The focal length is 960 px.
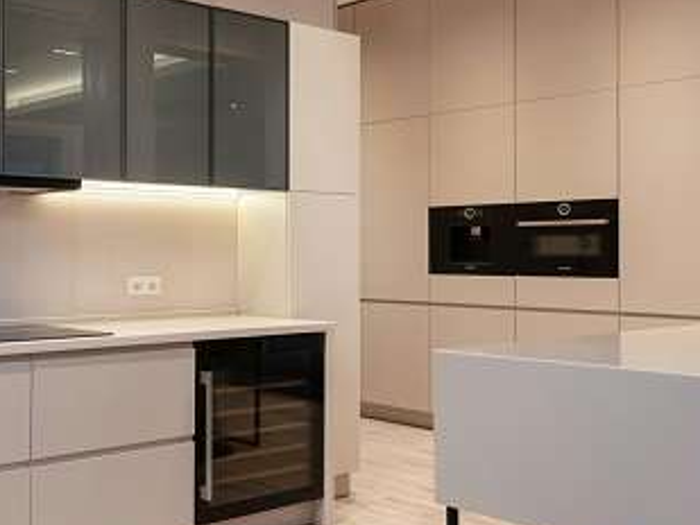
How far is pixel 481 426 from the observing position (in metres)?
2.26

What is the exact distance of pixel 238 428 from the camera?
12.2 ft

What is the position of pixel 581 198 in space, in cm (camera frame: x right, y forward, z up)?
(126, 537, 36)

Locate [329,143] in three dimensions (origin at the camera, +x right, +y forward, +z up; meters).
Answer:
(-0.10, 4.42, 0.55)

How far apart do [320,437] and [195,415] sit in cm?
66

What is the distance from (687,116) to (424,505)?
235 cm

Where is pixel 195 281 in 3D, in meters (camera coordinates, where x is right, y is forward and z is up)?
(-0.70, 4.32, -0.09)

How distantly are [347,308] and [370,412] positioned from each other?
2152 millimetres

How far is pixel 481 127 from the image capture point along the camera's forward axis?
5847mm

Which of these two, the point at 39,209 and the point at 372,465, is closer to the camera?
the point at 39,209

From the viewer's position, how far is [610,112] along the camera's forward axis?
5258 mm

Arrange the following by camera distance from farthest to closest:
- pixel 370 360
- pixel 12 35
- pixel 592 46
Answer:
1. pixel 370 360
2. pixel 592 46
3. pixel 12 35

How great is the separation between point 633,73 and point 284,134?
206 centimetres

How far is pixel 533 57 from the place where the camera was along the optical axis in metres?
5.58

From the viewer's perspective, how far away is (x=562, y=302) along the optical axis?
5.40 meters

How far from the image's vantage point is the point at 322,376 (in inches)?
159

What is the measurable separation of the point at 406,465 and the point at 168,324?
1940mm

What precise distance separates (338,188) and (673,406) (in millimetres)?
2677

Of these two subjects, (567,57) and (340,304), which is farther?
(567,57)

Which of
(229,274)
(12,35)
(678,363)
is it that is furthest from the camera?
(229,274)

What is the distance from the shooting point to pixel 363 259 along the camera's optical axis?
651 centimetres

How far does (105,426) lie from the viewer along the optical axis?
3292mm

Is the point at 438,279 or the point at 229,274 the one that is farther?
the point at 438,279
